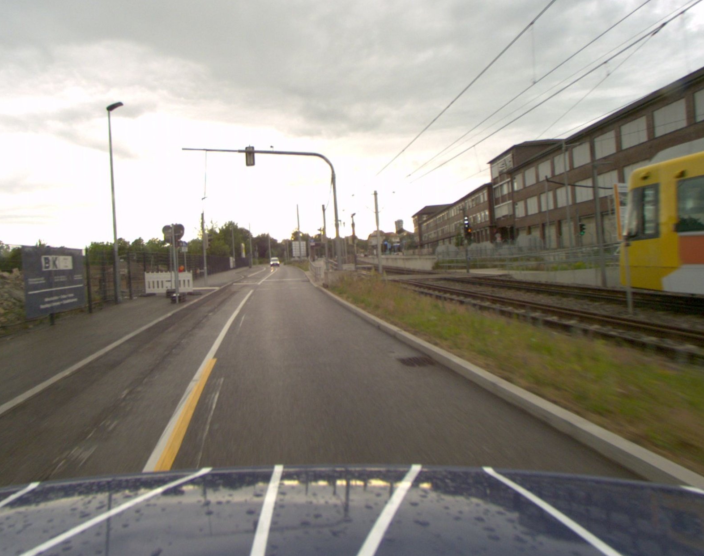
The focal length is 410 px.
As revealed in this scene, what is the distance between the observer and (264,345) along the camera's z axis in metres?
7.72

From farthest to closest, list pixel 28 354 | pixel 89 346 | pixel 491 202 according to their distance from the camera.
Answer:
pixel 491 202 → pixel 89 346 → pixel 28 354

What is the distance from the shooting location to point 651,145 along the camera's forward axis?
45.2m

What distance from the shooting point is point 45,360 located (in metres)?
6.29

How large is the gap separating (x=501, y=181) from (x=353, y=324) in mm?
76855

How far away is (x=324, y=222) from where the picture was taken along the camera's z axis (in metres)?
23.1

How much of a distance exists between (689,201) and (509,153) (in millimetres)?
71504

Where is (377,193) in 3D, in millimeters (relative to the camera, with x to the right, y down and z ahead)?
(1822, -7689, 37458)

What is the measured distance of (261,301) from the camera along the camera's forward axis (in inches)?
613

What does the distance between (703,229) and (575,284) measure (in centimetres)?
893

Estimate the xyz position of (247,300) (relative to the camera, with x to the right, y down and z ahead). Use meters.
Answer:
(-4.30, 0.93, 15.84)

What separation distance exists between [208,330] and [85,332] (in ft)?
10.1

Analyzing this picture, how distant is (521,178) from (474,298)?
200 feet

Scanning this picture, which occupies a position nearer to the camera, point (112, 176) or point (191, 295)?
point (112, 176)

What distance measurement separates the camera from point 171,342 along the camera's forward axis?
804 cm

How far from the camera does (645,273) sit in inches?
445

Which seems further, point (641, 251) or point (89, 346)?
point (641, 251)

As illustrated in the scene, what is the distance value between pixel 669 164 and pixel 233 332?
35.4ft

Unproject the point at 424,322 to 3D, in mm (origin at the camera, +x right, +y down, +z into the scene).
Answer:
(1481, 964, 9523)

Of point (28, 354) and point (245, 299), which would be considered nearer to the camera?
point (28, 354)

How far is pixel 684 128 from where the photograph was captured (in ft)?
137

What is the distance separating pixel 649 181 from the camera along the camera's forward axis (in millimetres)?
10941

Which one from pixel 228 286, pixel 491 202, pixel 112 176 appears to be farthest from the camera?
pixel 491 202
